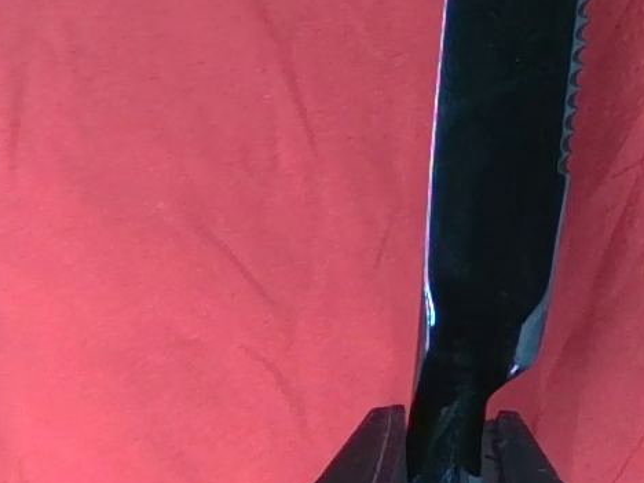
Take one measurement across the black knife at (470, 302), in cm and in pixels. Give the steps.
True size ≈ 1.9 cm
Edge pixels: (424, 298), (546, 311)
Size in the image = √((546 - 424)² + (311 - 298)²) = 123 px
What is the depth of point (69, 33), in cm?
14.6
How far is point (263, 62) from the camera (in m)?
0.145
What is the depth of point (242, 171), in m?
0.154
